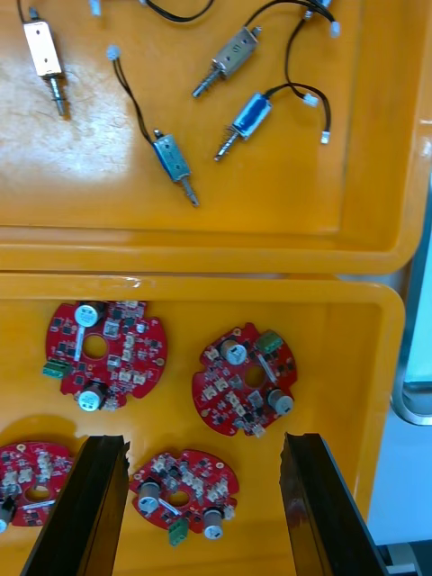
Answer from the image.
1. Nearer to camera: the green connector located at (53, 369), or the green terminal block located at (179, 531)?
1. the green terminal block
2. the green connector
2
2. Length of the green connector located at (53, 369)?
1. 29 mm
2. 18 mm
2
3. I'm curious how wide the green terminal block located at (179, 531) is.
16 mm.
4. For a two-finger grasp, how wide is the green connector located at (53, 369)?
13 mm.
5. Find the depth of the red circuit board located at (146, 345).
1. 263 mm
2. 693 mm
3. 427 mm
1
